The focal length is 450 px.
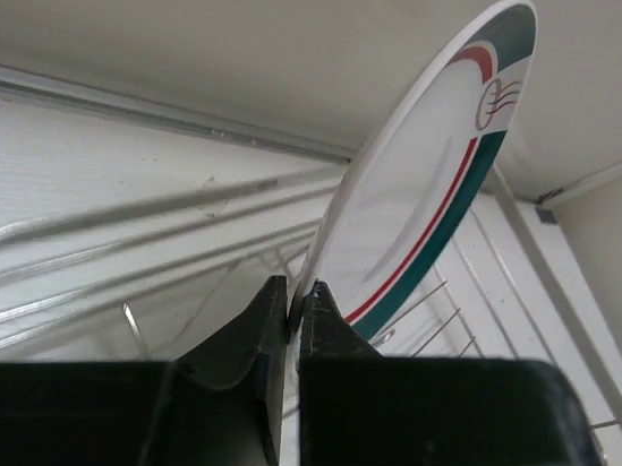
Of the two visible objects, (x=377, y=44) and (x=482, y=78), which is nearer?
(x=482, y=78)

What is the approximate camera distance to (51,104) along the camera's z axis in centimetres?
26.8

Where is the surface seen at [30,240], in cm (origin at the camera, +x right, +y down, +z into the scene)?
(-14.2, 0.4, 22.4)

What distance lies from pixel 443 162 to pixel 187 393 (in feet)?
0.617

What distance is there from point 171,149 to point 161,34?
0.242 feet

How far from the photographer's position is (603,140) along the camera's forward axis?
690mm

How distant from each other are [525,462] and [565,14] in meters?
0.447

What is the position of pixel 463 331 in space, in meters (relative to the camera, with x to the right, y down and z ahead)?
(0.161, 0.104, 0.464)

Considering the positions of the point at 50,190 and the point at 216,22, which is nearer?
the point at 50,190

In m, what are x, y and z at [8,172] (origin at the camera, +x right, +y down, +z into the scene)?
(-0.157, -0.032, 0.231)

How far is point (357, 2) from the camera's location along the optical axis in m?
0.302

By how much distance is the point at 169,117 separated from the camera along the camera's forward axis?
1.067ft

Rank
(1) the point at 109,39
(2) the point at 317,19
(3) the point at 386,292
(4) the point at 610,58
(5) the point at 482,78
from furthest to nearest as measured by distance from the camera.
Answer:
(4) the point at 610,58 > (2) the point at 317,19 > (1) the point at 109,39 > (3) the point at 386,292 > (5) the point at 482,78

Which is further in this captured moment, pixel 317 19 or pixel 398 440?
pixel 317 19

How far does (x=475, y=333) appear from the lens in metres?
0.477

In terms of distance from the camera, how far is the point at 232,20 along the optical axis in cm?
28.9

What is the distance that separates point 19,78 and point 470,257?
1.592ft

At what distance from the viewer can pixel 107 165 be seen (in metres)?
0.271

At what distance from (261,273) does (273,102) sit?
0.507 feet

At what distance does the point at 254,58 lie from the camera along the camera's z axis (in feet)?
1.066

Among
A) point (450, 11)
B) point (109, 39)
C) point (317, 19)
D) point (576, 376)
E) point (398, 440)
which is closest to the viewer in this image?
point (398, 440)

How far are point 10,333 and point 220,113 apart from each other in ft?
0.764

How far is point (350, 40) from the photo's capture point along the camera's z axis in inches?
13.18
